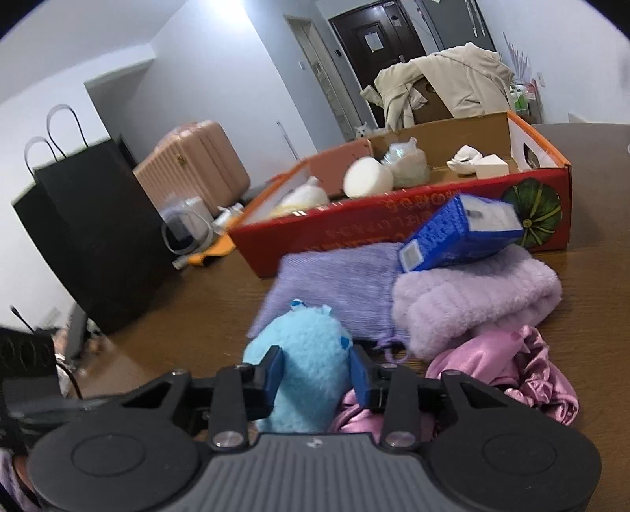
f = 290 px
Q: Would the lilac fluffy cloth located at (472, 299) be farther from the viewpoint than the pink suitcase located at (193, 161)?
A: no
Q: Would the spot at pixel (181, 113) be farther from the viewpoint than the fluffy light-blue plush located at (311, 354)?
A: yes
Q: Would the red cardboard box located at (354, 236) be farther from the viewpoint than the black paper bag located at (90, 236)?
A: no
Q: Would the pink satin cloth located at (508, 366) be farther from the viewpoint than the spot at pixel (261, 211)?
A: no
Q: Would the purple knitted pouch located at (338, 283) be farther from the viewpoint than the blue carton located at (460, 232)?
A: yes
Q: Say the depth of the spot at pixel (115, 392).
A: About 29.3 cm from the camera.
